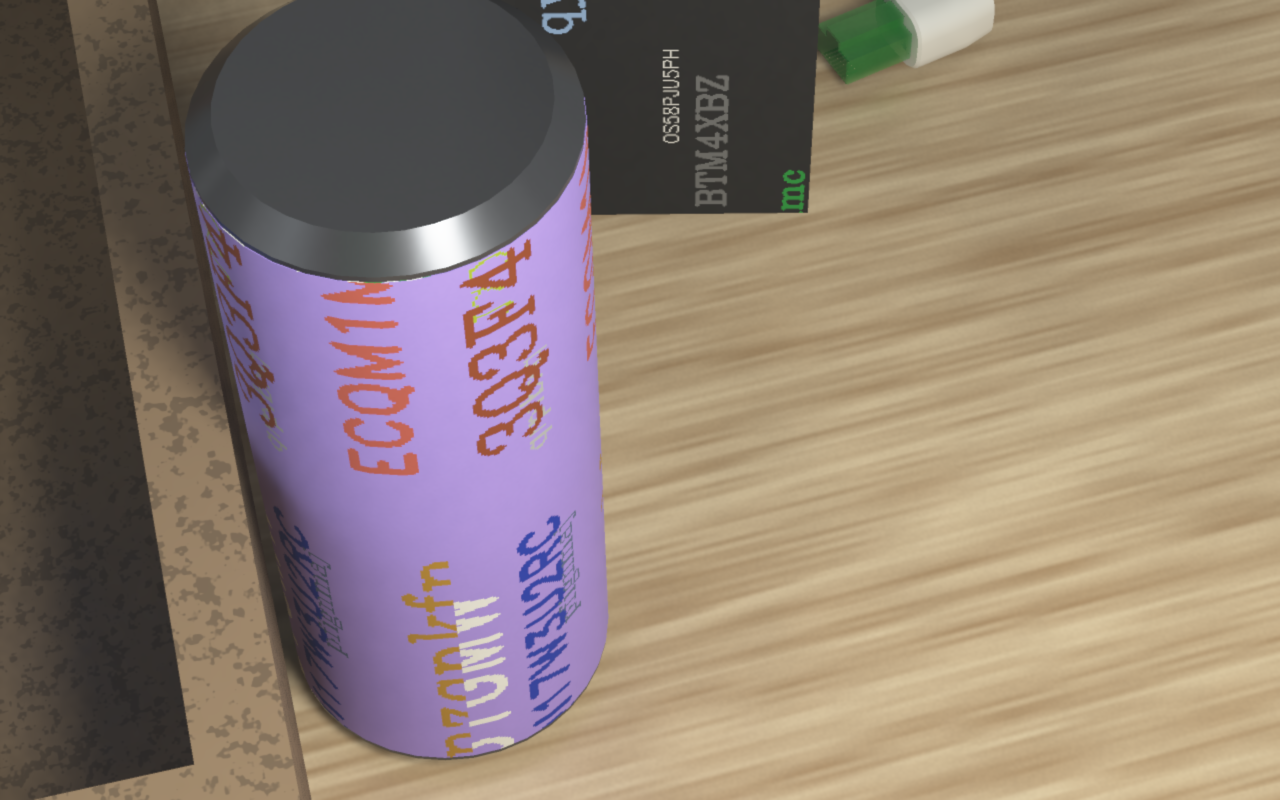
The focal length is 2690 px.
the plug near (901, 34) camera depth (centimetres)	52.7
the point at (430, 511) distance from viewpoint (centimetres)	38.2
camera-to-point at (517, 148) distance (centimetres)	34.6
